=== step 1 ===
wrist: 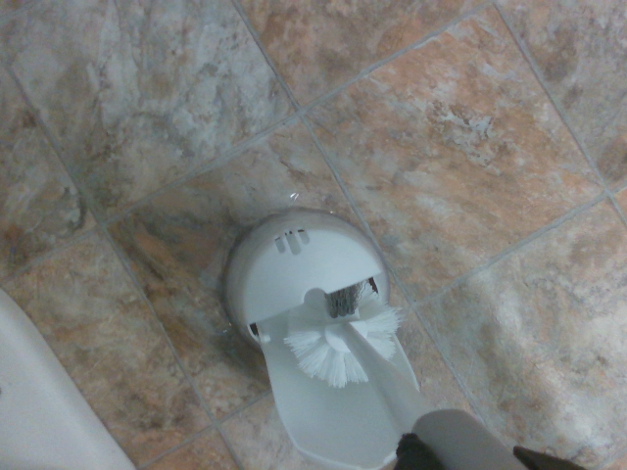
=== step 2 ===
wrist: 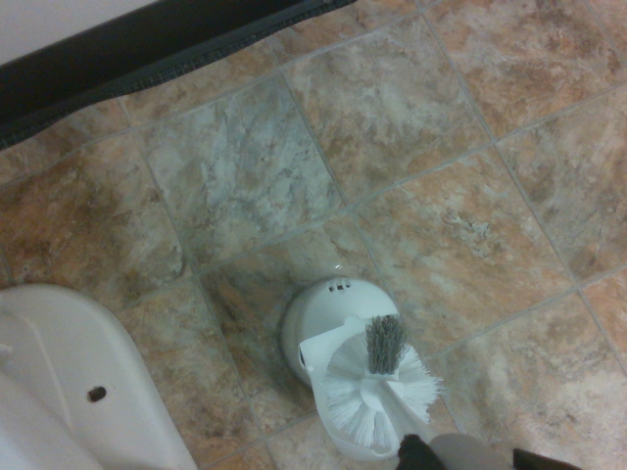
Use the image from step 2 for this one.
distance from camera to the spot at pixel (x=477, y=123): 74.7 cm.
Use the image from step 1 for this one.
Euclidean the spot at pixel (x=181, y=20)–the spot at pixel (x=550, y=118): 34.0 cm.
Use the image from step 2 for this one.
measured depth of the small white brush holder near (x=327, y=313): 50.0 cm.
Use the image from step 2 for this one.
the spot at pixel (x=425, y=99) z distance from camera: 75.5 cm.
